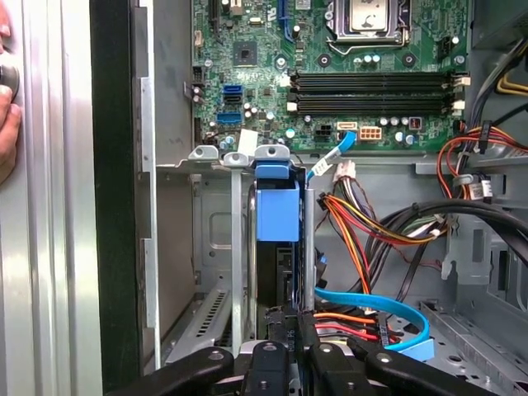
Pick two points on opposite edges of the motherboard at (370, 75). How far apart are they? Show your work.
Real size ≈ 23.8 cm
Opposite edges: (193, 75), (466, 75)
Apparent size = 466 - 193 = 273 px
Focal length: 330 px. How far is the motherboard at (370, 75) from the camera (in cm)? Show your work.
Distance from the camera = focal length * real size / apparent size = 330 * 23.8 / 273 = 28.8 cm
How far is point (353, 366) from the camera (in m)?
0.10
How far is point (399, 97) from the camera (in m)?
0.29
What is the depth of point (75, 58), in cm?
32.6
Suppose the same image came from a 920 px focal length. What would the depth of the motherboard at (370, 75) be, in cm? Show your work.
Distance from the camera = focal length * real size / apparent size = 920 * 23.8 / 273 = 80.2 cm
